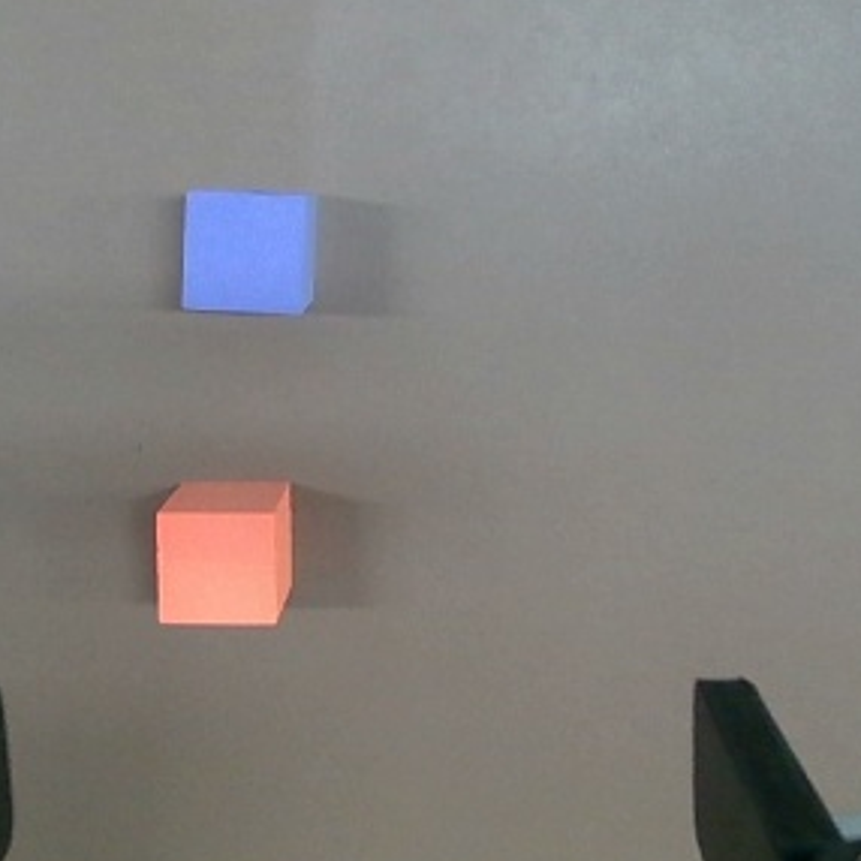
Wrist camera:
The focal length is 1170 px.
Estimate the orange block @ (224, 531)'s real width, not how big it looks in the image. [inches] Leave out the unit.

2.7

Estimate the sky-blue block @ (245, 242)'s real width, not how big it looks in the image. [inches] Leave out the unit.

2.6

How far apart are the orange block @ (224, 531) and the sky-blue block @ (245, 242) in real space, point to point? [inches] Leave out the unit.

5.9

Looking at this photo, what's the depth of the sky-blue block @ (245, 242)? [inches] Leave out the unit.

23.0

